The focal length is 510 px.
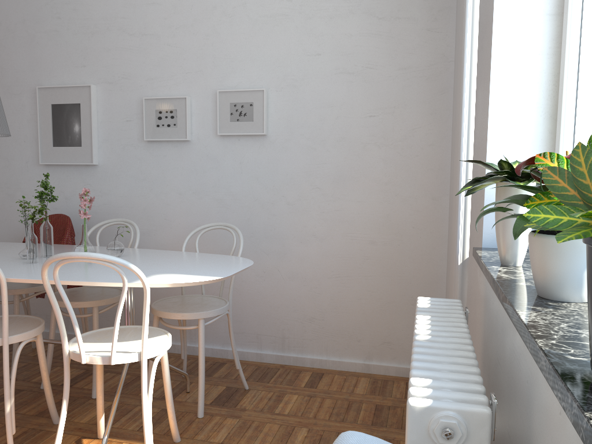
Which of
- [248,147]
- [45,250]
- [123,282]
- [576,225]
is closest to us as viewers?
[576,225]

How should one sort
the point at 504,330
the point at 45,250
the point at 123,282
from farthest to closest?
the point at 45,250 > the point at 123,282 > the point at 504,330

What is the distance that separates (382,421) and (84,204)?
1799 mm

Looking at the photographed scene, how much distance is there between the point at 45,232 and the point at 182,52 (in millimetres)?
1444

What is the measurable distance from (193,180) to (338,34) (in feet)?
4.14

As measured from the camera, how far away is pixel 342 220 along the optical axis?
309 centimetres

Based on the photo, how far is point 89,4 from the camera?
3.37 meters

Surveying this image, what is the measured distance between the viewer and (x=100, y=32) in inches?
133

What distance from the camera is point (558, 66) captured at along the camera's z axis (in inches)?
68.7

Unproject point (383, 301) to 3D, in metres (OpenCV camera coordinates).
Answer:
(0.52, 0.42, 3.08)

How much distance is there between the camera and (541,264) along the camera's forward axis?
3.43 feet

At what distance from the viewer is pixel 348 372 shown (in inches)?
123

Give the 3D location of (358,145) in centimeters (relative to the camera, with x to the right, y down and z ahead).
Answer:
(37, -51, 303)

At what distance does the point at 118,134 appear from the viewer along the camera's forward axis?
341 centimetres

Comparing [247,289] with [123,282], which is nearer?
[123,282]

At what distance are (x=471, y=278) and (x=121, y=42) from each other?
263cm

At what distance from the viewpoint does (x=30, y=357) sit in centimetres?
333

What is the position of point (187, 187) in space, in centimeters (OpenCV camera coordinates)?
(-70, -28, 332)

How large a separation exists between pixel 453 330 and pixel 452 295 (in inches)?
31.1

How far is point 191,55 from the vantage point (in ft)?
10.6

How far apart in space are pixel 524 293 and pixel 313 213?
2.08 meters

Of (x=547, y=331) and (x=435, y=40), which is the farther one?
(x=435, y=40)
